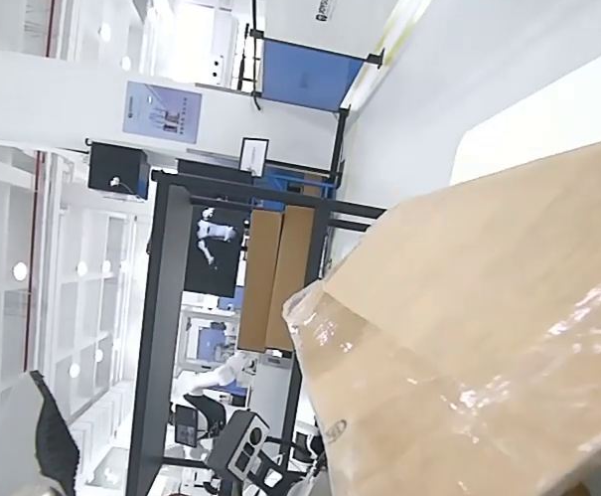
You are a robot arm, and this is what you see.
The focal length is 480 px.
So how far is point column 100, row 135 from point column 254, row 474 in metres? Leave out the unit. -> 4.20
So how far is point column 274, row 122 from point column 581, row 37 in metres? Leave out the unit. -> 2.99
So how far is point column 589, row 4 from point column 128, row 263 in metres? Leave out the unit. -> 5.94
